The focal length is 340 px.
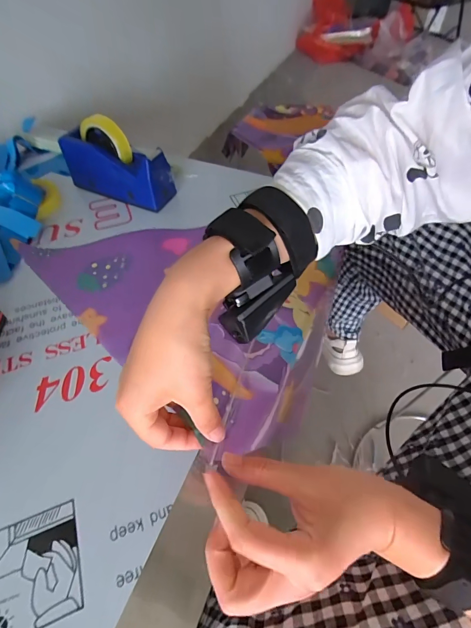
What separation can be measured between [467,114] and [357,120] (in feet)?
0.225

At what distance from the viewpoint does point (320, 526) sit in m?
0.206

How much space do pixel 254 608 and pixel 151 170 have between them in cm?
60.3

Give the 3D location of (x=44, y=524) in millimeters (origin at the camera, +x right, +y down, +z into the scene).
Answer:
(-190, 209, 333)

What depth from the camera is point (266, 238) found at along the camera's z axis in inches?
8.68

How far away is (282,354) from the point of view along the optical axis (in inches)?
14.33

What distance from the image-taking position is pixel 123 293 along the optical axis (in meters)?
0.518

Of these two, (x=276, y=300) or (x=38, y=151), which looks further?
(x=38, y=151)

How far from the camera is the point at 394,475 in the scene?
35.1 cm

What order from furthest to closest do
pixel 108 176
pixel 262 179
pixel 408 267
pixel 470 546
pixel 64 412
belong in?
pixel 262 179, pixel 108 176, pixel 408 267, pixel 64 412, pixel 470 546

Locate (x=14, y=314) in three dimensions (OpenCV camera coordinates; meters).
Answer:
(-0.325, 0.000, 0.493)

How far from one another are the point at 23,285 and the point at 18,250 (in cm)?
8.4

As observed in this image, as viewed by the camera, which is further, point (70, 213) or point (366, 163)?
point (70, 213)

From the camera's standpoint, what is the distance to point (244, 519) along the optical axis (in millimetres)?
203

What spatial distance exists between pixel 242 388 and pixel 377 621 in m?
0.189

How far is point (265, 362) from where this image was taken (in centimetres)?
34.6

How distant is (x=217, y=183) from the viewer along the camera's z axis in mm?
717

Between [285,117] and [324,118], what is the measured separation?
0.129 m

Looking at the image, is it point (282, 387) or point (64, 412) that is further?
point (64, 412)

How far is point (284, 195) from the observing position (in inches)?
9.32

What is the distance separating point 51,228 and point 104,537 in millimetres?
518

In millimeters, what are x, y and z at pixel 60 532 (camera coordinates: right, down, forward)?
(-172, 215, 330)

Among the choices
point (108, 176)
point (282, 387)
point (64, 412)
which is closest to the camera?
point (282, 387)
